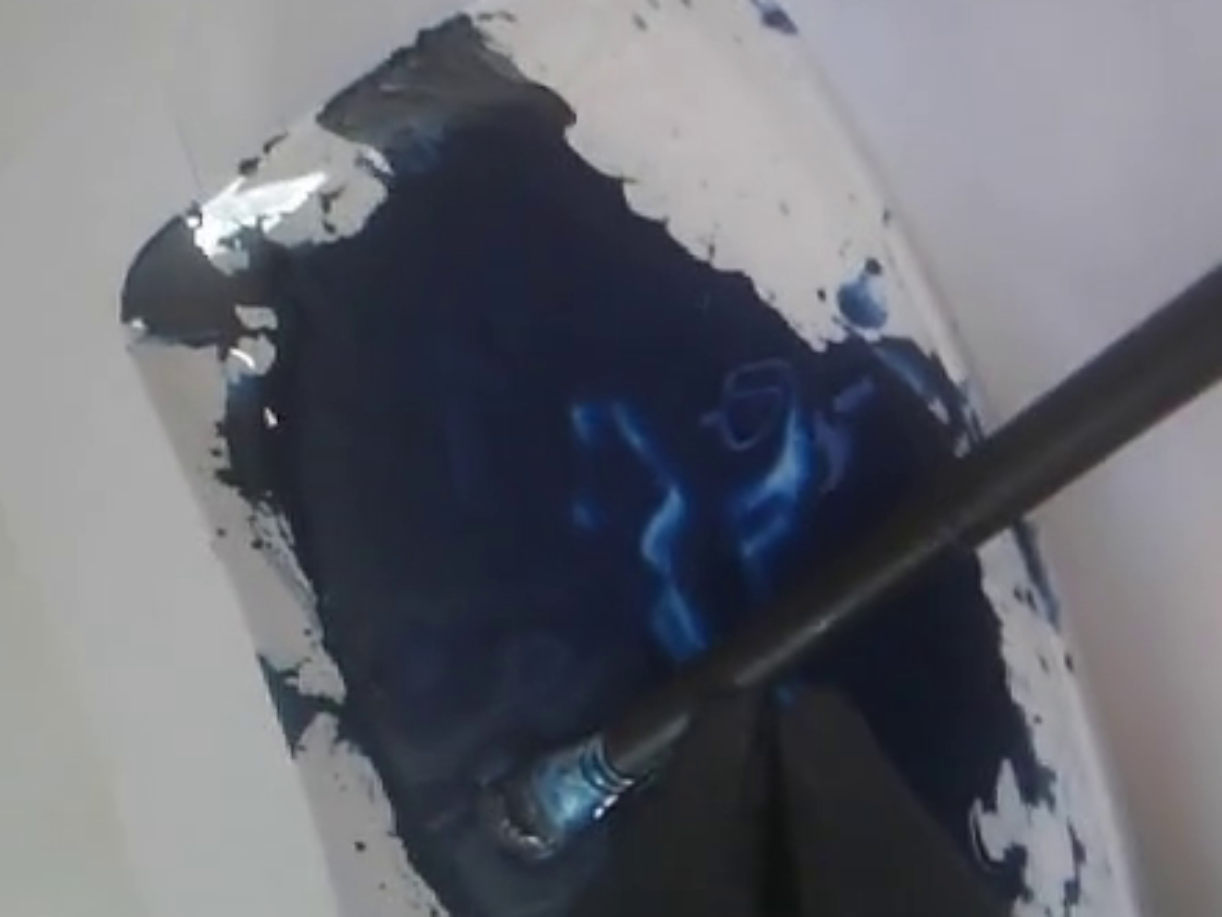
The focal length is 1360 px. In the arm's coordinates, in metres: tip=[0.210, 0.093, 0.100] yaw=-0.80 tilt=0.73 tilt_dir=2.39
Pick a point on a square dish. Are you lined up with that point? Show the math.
Square dish: at (696, 76)
Spot straight below the gripper: (1212, 495)
Error right in the picture ≈ -0.087 m
Error up in the picture ≈ 0.047 m
Picture right, in the arm's axes = (cos(yaw), sin(yaw)) = (cos(-0.80), sin(-0.80)) = (0.697, -0.717)
Picture up, in the arm's axes = (-sin(yaw), cos(yaw)) = (0.717, 0.697)
Move = error right · picture right + error up · picture up = -0.087 · (0.697, -0.717) + 0.047 · (0.717, 0.697) = (-0.027, 0.095) m
Target = tip + move = (0.210, 0.093) + (-0.027, 0.095) = (0.183, 0.188) m
Length of the move = √((-0.027)² + 0.095²) = 0.099 m
Lined up (within 0.02 m)? 0.099 ≥ 0.02, so no
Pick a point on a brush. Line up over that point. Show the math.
Brush: at (1112, 394)
Spot straight below the gripper: (1212, 495)
Error right in the picture ≈ -0.009 m
Error up in the picture ≈ 0.016 m
Picture right, in the arm's axes = (cos(yaw), sin(yaw)) = (cos(-0.80), sin(-0.80)) = (0.697, -0.717)
Picture up, in the arm's axes = (-sin(yaw), cos(yaw)) = (0.717, 0.697)
Move = error right · picture right + error up · picture up = -0.009 · (0.697, -0.717) + 0.016 · (0.717, 0.697) = (0.005, 0.018) m
Target = tip + move = (0.210, 0.093) + (0.005, 0.018) = (0.215, 0.111) m
Length of the move = √(0.005² + 0.018²) = 0.019 m
Already lined up (within 0.02 m)? 0.019 < 0.02, so yes
